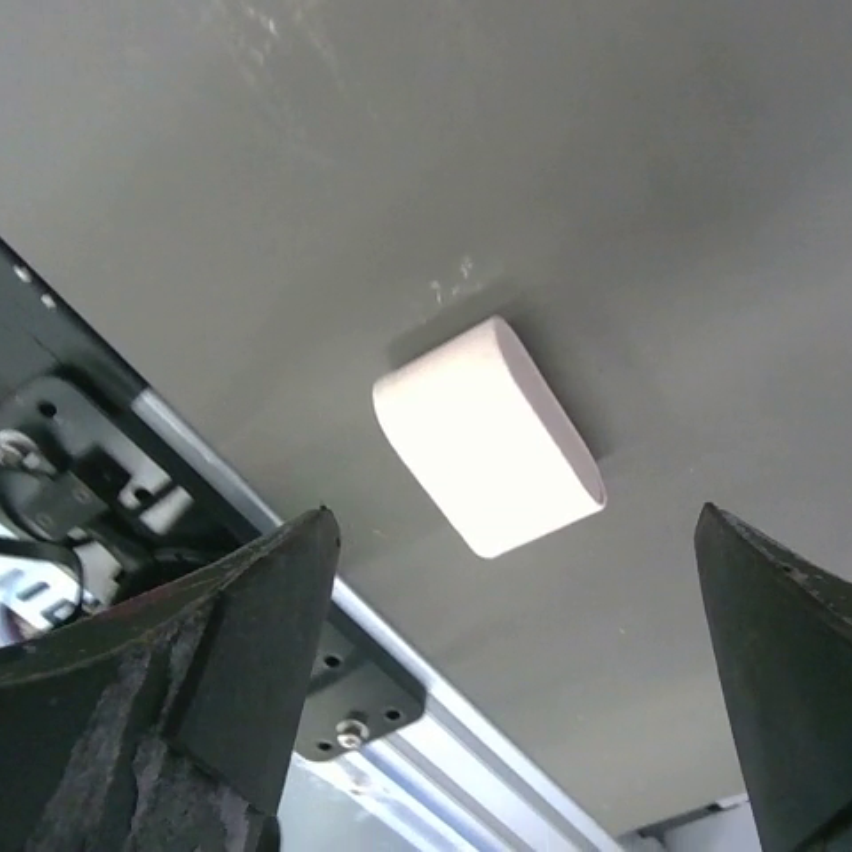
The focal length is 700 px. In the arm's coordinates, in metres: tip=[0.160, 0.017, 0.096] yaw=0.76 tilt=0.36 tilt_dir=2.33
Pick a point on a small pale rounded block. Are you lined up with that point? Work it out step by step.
Small pale rounded block: pixel (489, 435)
Spot straight below the gripper: (517, 402)
Gap right in the picture ≈ -0.009 m
Gap up in the picture ≈ -0.011 m
Picture right, in the arm's axes = (cos(yaw), sin(yaw)) = (cos(0.76), sin(0.76)) = (0.725, 0.689)
Picture up, in the arm's axes = (-sin(yaw), cos(yaw)) = (-0.689, 0.725)
Move = gap right × picture right + gap up × picture up = -0.009 × (0.725, 0.689) + (-0.011) × (-0.689, 0.725) = (0.001, -0.014) m
New position = tip + move = (0.160, 0.017) + (0.001, -0.014) = (0.161, 0.003) m
Distance to move = √(0.001² + (-0.014)²) = 0.014 m
Lined up (within 0.02 m)? 0.014 < 0.02, so yes
